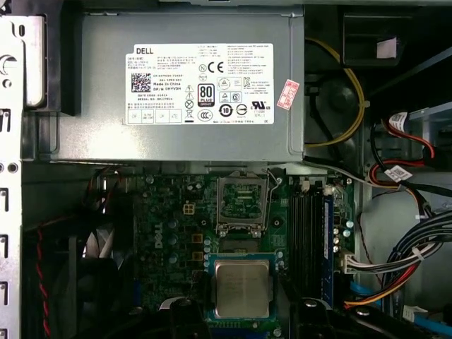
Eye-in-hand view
From the camera's spot, on which side of the black fan near (92, 261) should I tell someone to look for the grey power supply near (191, 85), left or right? right
Would the NumPy slice img[:, img.shape[1] // 2:] include the black fan near (92, 261)? no
